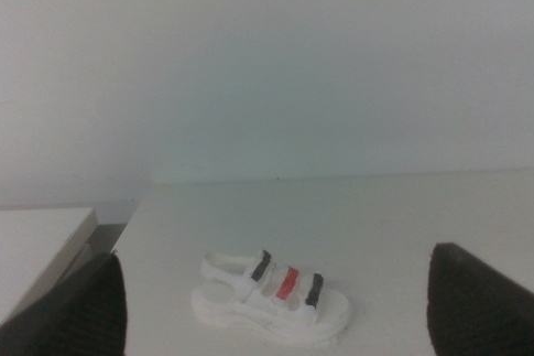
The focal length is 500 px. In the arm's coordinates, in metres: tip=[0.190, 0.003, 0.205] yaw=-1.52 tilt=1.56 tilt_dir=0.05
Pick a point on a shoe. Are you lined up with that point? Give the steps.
Shoe: pixel (273, 298)
Going straight down, the gripper lands: below the image
Gap right in the image ≈ -0.004 m
Gap up in the image ≈ 0.212 m
Image right, in the arm's axes = (cos(yaw), sin(yaw)) = (cos(-1.52), sin(-1.52)) = (0.051, -0.999)
Image up, in the arm's axes = (-sin(yaw), cos(yaw)) = (0.999, 0.051)
Move = gap right × image right + gap up × image up = -0.004 × (0.051, -0.999) + 0.212 × (0.999, 0.051) = (0.212, 0.015) m
Goal = tip + move = (0.190, 0.003) + (0.212, 0.015) = (0.402, 0.018) m
Length of the move = √(0.212² + 0.015²) = 0.213 m
Lined up (within 0.02 m)? 0.213 ≥ 0.02, so no
